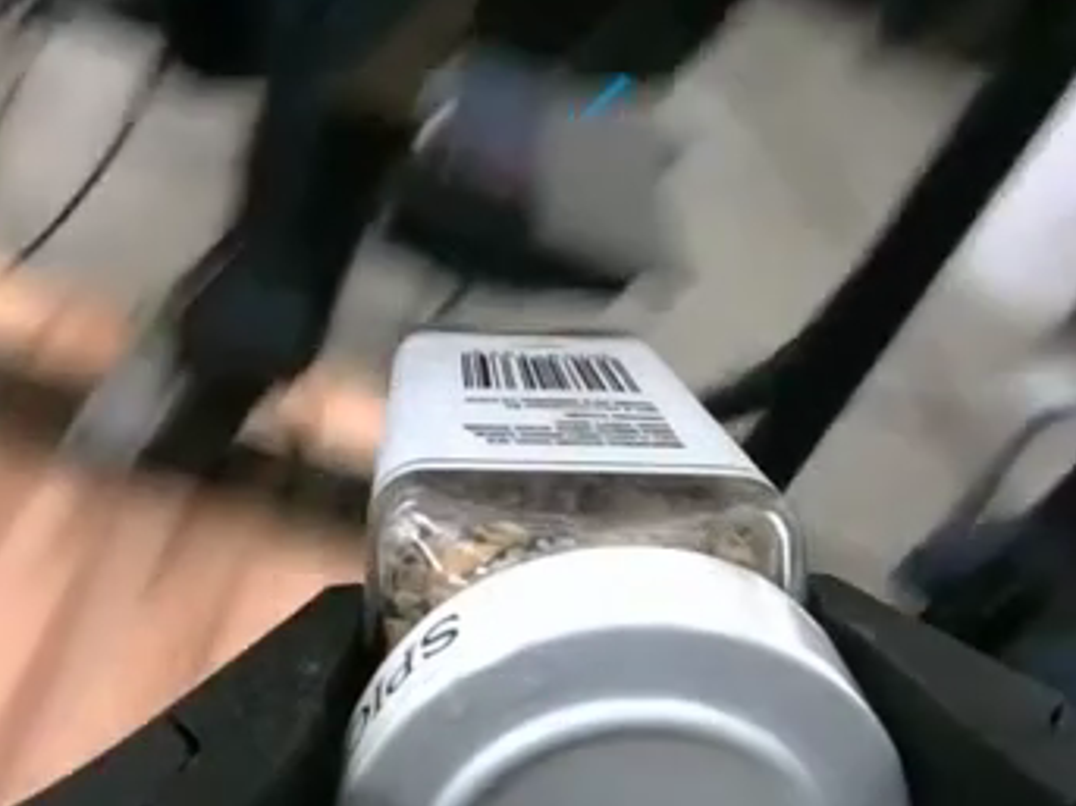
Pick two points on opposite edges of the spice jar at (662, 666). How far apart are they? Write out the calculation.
Actual size ≈ 3.5 cm
Edges: (381, 666), (842, 666)
Size in the image = 842 - 381 = 461 px
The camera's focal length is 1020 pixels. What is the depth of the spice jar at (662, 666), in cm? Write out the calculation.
Distance from the camera = focal length × actual size / size in the image = 1020 × 3.5 / 461 = 7.7 cm
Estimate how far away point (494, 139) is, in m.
1.183
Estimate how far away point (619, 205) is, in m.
1.224
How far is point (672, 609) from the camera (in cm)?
7.4
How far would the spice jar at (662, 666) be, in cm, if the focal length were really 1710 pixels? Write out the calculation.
Distance from the camera = focal length × actual size / size in the image = 1710 × 3.5 / 461 = 13.0 cm
